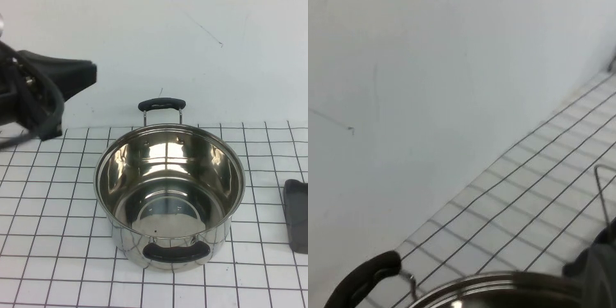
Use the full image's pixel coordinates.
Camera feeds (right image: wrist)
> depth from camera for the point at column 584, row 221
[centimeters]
About 69.3 cm
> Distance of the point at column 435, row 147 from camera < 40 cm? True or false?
False
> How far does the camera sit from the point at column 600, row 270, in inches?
About 4.0 in
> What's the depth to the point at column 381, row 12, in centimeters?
About 43.8 cm
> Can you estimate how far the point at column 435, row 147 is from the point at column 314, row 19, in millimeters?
About 268 mm
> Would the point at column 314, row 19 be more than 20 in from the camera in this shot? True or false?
False
